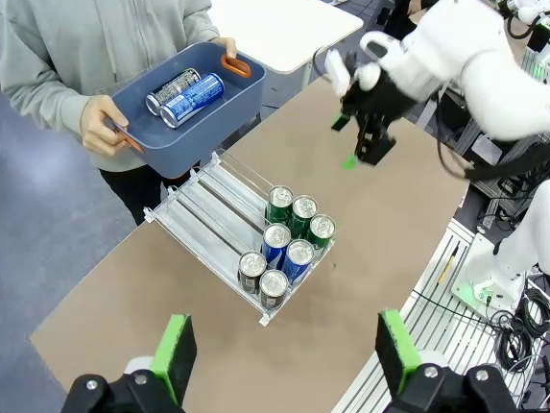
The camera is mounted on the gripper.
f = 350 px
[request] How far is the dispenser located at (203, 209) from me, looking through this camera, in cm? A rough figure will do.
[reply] 81 centimeters
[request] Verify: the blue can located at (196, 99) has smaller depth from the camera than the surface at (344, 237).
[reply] Yes
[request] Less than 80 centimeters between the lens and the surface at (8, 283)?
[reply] No
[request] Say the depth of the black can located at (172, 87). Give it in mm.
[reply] 641 millimeters
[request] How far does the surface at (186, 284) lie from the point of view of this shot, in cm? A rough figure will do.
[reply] 73 centimeters
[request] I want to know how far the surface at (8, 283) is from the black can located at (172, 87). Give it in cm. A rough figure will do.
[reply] 166 centimeters
